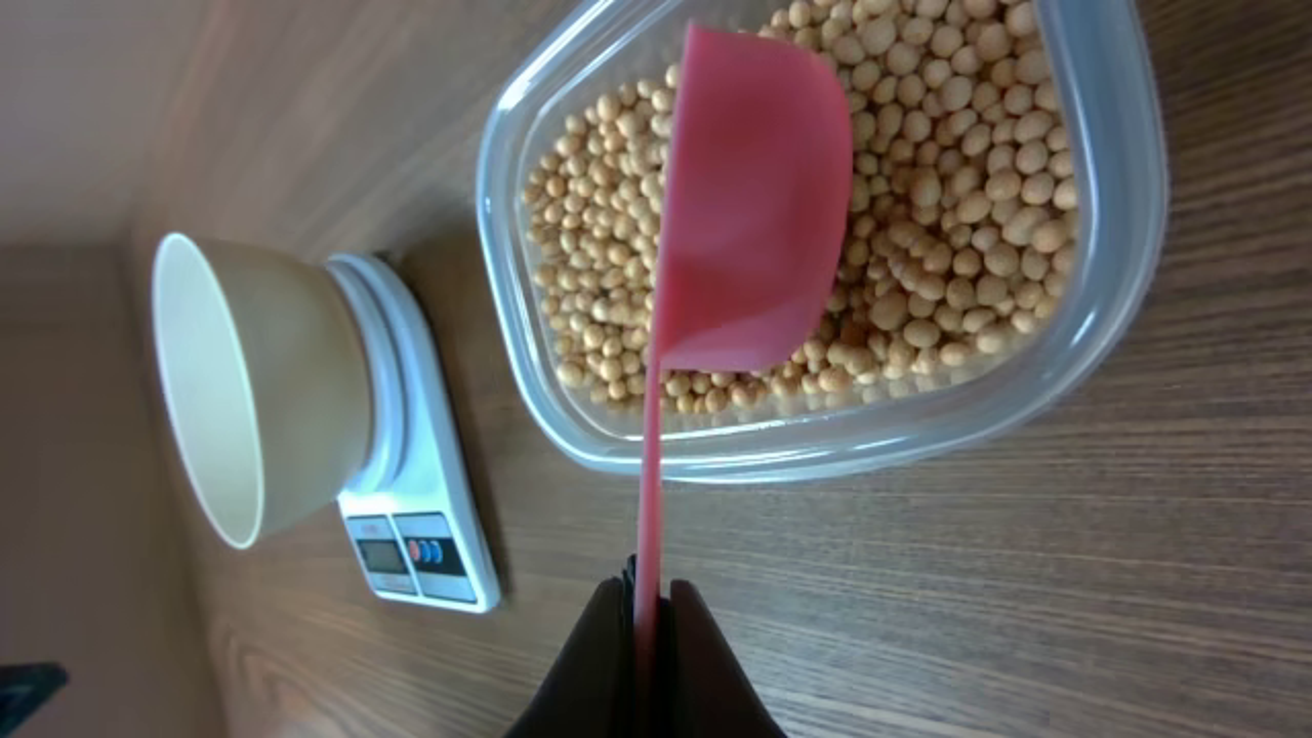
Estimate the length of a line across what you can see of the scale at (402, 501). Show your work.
Physical size ≈ 21.3 cm
Opposite edges: (341, 254), (434, 605)
Size in the image = √((434 − 341)² + (605 − 254)²) = 363 px
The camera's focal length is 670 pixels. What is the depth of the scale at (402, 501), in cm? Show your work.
Depth = focal length × physical size / size in the image = 670 × 21.3 / 363 = 39.3 cm
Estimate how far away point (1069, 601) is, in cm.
17.5
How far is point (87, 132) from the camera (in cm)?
67.8
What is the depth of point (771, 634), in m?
0.245
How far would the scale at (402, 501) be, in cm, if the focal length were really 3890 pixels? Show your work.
Depth = focal length × physical size / size in the image = 3890 × 21.3 / 363 = 228.3 cm
